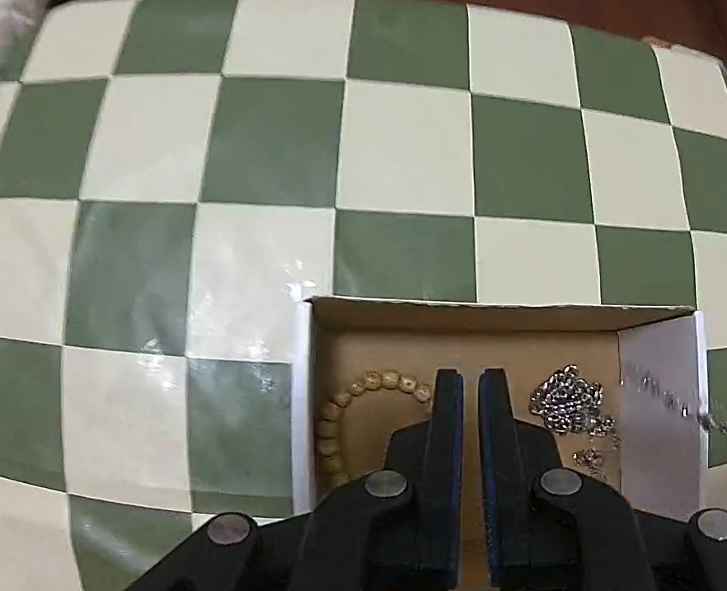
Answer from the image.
Locate the open white cardboard box and estimate the distance from the camera (cm). Answer 'can't see it' if you can't see it. (660,417), 22.0cm
At what distance from the camera does the spot at (127,12) appear in cm? 27.4
The spot at (84,522) further away than the spot at (643,199)? No.
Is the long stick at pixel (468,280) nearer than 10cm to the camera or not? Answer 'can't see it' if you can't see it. can't see it
